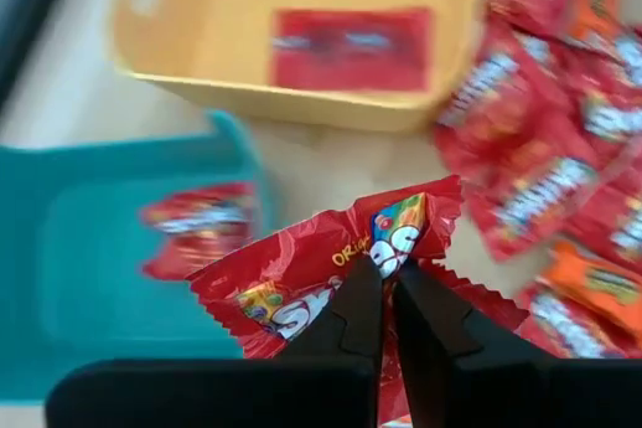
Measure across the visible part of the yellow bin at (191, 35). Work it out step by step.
Actual size ≈ 19.7 cm
Edge pixels: (115, 56), (471, 56)
Size in pixels = 471 − 115 = 356 px
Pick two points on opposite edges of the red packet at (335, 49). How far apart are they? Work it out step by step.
Actual size ≈ 10.9 cm
Edge pixels: (274, 49), (429, 49)
Size in pixels = 429 − 274 = 155 px
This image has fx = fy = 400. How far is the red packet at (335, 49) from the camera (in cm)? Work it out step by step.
Depth = focal length × actual size ÷ size in pixels = 400 × 10.9 ÷ 155 = 28.1 cm
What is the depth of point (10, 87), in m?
0.32
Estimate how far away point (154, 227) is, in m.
0.28
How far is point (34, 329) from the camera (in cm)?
27.2
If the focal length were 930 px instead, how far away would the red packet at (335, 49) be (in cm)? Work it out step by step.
Depth = focal length × actual size ÷ size in pixels = 930 × 10.9 ÷ 155 = 65.4 cm
